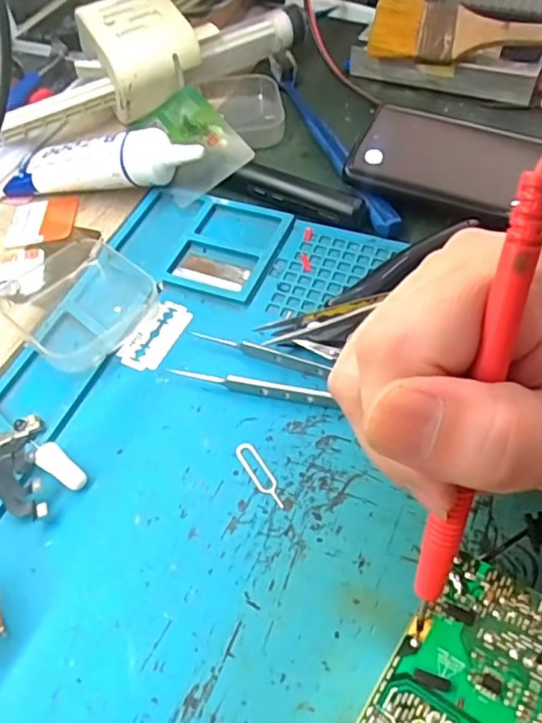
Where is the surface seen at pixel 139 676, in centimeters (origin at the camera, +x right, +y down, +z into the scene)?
(-4.5, 10.7, 18.9)

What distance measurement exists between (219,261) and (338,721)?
0.720 ft

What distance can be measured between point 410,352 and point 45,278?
23.8 cm

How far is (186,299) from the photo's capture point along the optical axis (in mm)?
293

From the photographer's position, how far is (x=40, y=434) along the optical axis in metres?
0.24

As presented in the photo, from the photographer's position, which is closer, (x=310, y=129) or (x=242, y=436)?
(x=242, y=436)

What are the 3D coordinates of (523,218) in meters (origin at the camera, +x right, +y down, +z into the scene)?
(0.051, -0.029, 0.118)

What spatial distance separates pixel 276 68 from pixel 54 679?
1.262 feet

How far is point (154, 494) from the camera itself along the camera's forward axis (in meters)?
0.23

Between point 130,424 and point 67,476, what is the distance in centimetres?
3.5

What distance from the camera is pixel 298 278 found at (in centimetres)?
29.8

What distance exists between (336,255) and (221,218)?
2.84 inches

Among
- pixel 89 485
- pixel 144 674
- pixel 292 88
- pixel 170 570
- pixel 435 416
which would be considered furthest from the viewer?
pixel 292 88

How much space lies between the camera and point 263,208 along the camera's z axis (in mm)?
327

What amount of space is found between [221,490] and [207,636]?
55 mm

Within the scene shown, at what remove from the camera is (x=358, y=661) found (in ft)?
0.62

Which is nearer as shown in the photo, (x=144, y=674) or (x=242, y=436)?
(x=144, y=674)

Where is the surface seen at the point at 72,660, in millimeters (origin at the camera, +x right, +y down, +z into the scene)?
(-69, 104, 193)

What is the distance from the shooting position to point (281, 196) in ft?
1.07

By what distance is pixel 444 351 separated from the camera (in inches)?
5.05

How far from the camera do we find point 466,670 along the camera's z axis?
0.17m

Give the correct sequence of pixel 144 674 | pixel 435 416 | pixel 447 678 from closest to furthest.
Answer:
pixel 435 416, pixel 447 678, pixel 144 674

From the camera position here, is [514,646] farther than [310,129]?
No
